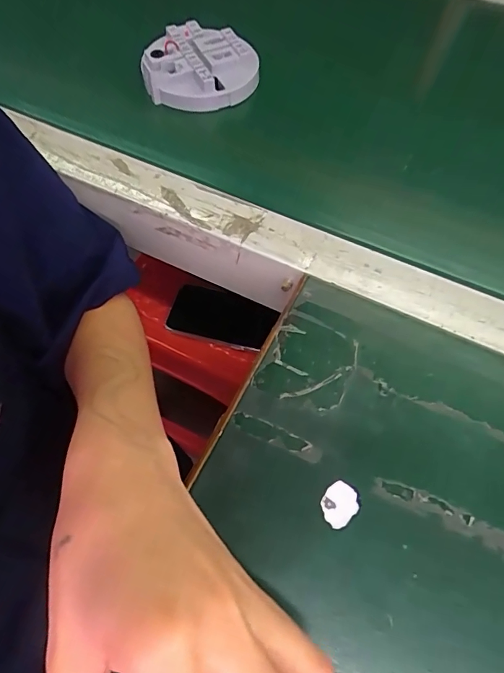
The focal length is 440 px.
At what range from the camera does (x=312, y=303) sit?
0.897 ft

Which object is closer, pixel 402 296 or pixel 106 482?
pixel 106 482

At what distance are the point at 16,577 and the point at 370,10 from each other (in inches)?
20.91

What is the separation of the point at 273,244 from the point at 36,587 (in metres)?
0.258

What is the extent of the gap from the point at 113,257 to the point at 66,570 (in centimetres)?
22.4

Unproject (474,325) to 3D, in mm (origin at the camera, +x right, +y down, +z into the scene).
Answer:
(135, -7, 266)

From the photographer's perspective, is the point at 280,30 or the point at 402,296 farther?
the point at 280,30

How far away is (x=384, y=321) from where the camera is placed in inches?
10.63

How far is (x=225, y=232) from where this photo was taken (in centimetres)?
30.2

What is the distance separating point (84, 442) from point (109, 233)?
18.4cm

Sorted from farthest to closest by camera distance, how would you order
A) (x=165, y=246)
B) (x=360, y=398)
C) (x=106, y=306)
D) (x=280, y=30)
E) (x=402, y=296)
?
(x=280, y=30) → (x=165, y=246) → (x=106, y=306) → (x=402, y=296) → (x=360, y=398)

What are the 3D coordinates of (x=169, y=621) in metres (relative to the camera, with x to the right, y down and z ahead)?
(-0.025, 0.088, 0.135)

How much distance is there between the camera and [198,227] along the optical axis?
0.304m

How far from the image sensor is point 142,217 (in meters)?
0.326

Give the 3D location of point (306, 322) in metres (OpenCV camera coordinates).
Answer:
(0.034, -0.009, 0.268)

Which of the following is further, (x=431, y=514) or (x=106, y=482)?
(x=431, y=514)

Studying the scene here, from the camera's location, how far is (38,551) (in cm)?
26.2

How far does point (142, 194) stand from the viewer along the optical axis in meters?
0.315

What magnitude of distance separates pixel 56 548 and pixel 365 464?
0.491ft

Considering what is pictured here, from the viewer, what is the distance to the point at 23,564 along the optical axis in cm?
25.5

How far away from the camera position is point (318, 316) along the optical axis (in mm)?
270

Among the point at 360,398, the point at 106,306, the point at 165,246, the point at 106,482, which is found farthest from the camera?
the point at 165,246

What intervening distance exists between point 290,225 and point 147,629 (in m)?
0.246
